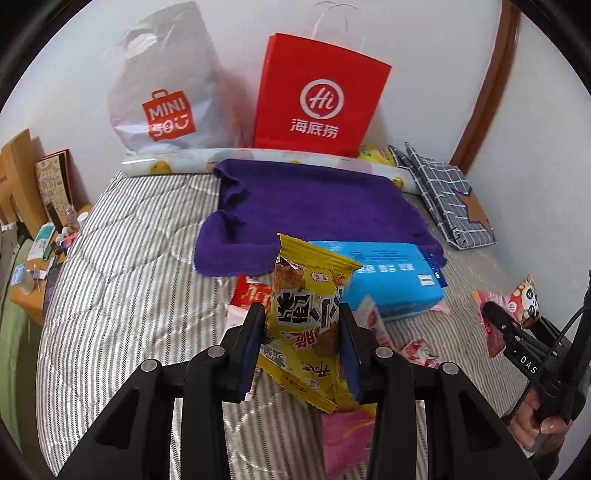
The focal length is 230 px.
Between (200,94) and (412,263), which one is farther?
(200,94)

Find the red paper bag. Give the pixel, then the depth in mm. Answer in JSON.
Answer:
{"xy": [317, 96], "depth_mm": 353}

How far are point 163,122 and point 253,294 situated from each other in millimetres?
340

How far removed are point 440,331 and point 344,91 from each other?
0.44m

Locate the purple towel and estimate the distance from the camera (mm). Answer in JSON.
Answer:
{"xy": [314, 199], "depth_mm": 377}

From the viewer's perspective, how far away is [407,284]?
0.22m

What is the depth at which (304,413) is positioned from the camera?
0.541 ft

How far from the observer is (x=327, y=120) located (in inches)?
15.53

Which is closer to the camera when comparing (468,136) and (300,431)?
(300,431)

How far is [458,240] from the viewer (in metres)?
0.38

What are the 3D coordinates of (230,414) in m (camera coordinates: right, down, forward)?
(-0.059, 0.139, 0.151)

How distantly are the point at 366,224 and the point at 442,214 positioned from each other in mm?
205

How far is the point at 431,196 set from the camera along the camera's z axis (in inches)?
17.56

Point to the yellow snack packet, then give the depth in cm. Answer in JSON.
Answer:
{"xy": [306, 318], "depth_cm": 9.6}

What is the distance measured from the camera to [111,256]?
0.717 ft

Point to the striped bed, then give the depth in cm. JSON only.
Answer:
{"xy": [121, 259], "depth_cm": 22.2}

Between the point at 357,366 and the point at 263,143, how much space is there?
0.44m

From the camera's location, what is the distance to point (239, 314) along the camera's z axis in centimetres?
19.4

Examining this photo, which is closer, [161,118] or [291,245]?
[291,245]

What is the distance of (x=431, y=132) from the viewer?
22.15 inches

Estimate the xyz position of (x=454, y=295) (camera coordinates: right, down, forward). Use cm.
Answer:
(25.5, 7.2, 30.7)
